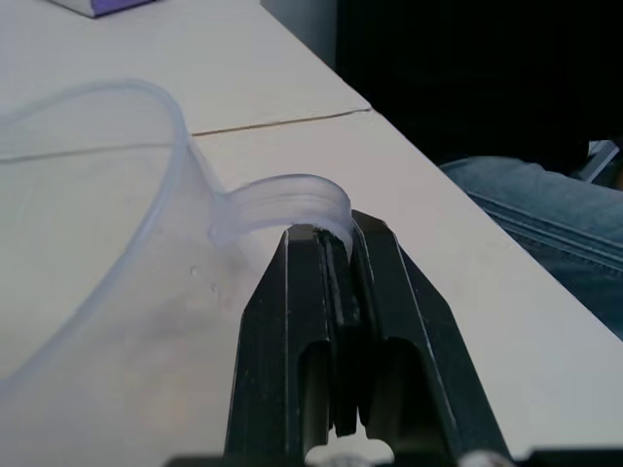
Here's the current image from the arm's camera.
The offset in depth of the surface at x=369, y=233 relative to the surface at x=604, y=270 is -397mm.
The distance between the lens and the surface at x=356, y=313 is 64mm.
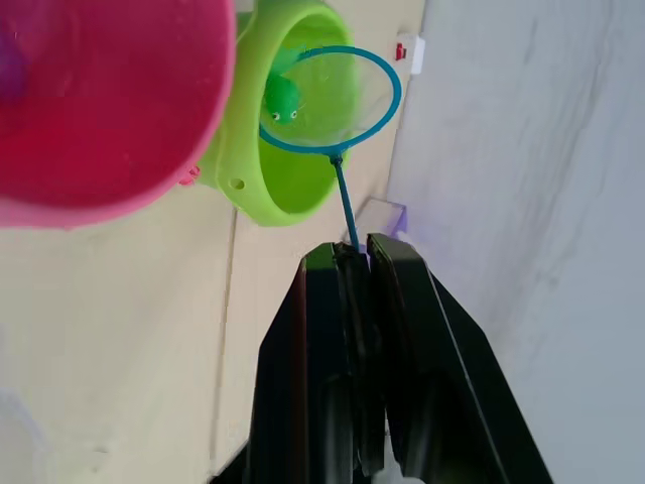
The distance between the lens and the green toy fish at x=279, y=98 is 186mm.
